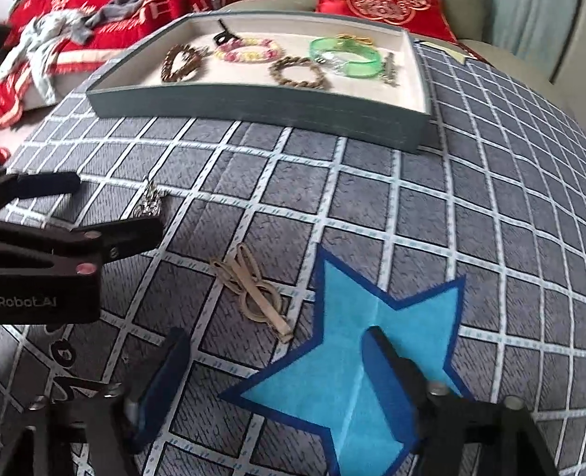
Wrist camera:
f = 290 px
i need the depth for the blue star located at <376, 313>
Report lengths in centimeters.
13.0 cm.

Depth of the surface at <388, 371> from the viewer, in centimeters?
8.6 cm.

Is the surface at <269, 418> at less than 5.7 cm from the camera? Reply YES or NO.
NO.

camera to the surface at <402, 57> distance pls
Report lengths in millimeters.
269 mm.

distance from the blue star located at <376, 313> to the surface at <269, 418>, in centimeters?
6.9 cm.

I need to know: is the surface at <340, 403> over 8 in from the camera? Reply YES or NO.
NO.

